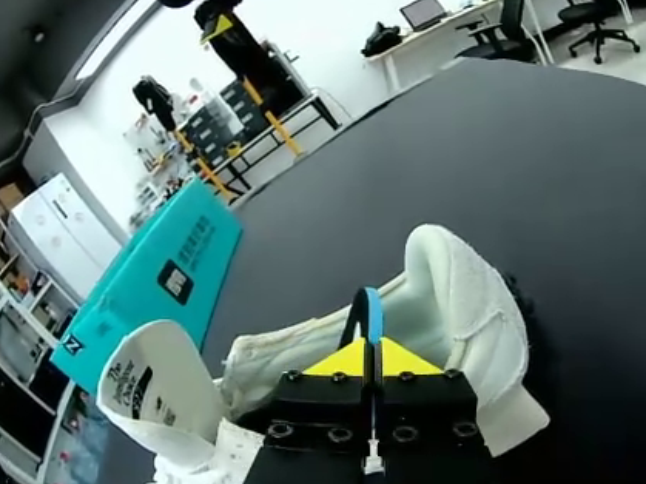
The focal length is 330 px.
Query: Depth estimate for pixel (603,284), please. (Unit: m) Number only.
Result: 0.151
Query: Please determine how far apart pixel (144,102) and pixel (124,198) are. (Unit: m) Number only.
Result: 1.319
Query: Find the real distance, not the image one, between pixel (603,284) and pixel (313,39). (Unit: m) Number only.
Result: 2.992
Query: Pixel (124,198) and pixel (410,119): which of them is farther from the lens?
Result: pixel (124,198)
Query: does pixel (313,39) sit further than 4 m away from the lens
(yes/no)
Result: no
Query: Need depth of pixel (501,96) from the camera. (Unit: m) Number only.
Result: 0.423
